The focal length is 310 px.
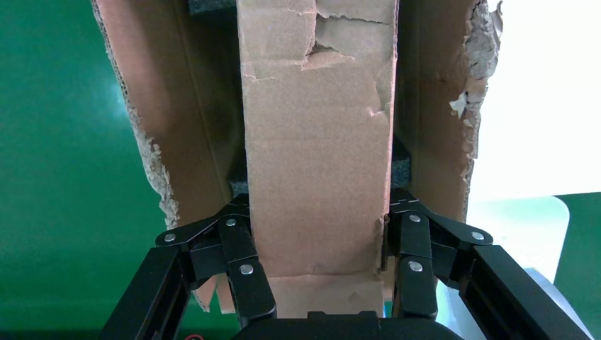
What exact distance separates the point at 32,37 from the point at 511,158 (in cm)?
75.8

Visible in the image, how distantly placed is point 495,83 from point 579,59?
0.353 feet

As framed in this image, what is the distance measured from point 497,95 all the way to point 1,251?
955 millimetres

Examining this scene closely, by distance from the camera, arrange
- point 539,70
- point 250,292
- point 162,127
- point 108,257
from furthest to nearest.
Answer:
point 108,257 → point 539,70 → point 162,127 → point 250,292

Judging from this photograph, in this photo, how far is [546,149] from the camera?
18.25 inches

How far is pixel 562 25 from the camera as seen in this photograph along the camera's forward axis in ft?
1.328

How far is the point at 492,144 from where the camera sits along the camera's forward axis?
46.6cm

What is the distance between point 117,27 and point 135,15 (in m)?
0.033

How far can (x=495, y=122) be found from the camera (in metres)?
0.454

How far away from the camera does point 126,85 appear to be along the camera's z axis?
24.9 cm

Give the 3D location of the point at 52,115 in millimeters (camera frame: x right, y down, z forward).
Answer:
(-417, -97, 513)

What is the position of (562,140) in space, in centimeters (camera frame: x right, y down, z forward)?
(39.1, -5.0, 45.7)

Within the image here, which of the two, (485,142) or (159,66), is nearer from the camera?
(159,66)

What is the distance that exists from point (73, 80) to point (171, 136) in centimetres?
31.2

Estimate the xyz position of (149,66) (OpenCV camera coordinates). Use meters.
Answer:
(-0.142, -0.101, 0.287)

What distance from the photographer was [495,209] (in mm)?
661

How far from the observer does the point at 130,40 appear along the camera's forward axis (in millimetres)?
258

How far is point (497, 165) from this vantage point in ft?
1.564

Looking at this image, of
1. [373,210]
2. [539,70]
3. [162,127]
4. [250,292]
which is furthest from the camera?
[539,70]

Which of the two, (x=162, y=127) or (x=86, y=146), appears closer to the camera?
(x=162, y=127)

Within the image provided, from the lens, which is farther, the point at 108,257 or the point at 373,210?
the point at 108,257

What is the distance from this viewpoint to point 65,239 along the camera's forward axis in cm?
60.6

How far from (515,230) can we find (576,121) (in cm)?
31.9
